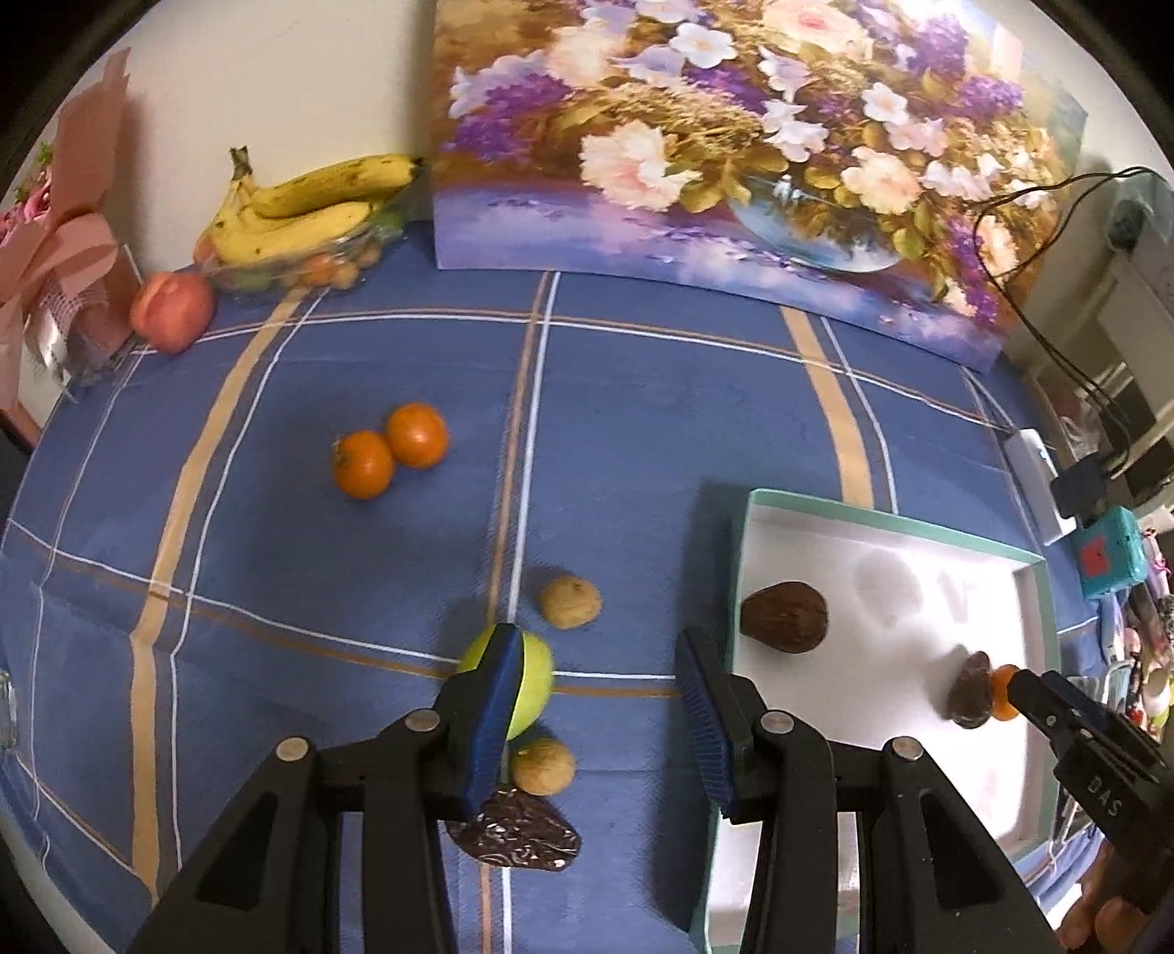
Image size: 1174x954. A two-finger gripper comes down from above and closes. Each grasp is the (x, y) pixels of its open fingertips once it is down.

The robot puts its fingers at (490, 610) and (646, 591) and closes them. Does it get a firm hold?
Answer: Yes

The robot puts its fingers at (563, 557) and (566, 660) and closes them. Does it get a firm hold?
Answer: Yes

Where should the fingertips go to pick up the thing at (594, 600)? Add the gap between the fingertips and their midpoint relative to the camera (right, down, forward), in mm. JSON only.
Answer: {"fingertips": [[517, 596], [621, 617]], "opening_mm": 49, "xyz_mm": [-11, 42, 204]}

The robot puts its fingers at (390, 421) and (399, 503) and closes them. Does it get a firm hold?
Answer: Yes

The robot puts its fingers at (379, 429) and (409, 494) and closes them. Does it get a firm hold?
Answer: Yes

